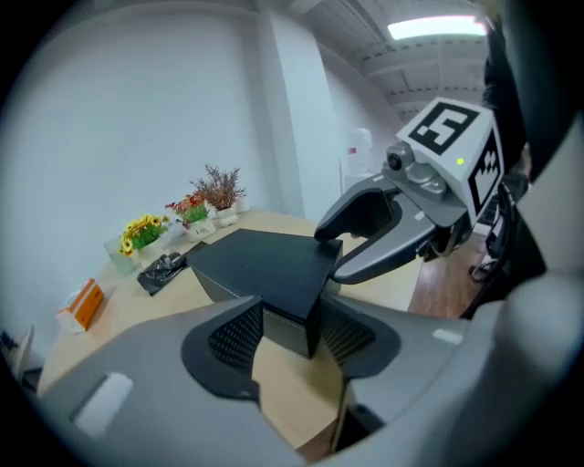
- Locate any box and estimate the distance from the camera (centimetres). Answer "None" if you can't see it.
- x=265, y=260, 16.9 cm
